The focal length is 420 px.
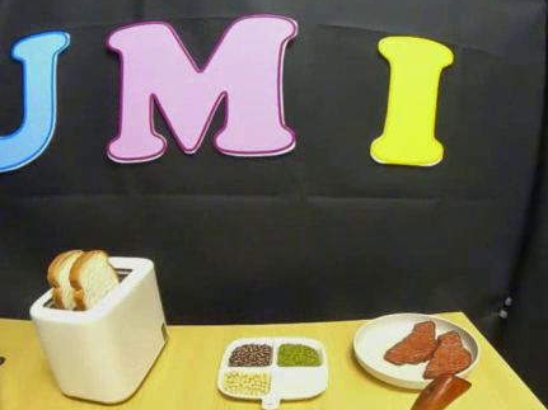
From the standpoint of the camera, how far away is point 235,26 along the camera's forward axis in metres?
0.72

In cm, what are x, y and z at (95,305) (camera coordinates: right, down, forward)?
(-23.4, 13.9, 47.6)

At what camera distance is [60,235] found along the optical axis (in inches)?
29.40

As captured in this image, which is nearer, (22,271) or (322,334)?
(322,334)

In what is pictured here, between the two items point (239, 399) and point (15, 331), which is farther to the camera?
point (15, 331)

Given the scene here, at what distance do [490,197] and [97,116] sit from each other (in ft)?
2.85

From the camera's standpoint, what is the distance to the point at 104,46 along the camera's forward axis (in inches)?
27.07

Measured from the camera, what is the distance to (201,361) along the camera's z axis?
1.957 ft

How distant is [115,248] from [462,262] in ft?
2.54

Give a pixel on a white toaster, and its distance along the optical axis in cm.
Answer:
(101, 333), 46.1 cm

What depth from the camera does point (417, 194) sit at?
2.722 ft

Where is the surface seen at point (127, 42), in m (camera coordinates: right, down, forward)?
(-0.288, -0.359, 0.692)

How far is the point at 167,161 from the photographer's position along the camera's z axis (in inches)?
29.64

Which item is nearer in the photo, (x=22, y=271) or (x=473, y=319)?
(x=22, y=271)

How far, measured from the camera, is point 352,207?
81.5 cm

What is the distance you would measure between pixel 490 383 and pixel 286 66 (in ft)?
2.35

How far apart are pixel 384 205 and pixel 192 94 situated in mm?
460

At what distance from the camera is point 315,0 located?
0.73 m
